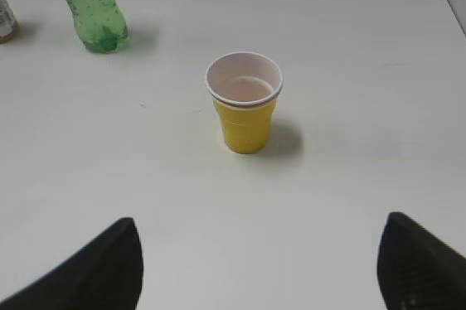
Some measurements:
If the gripper were to line up with the cup, would it shift left or right?
Answer:
left
What's the distance to the cup from the camera position? (Unit: inches) Round it.
Answer:
approx. 16 inches
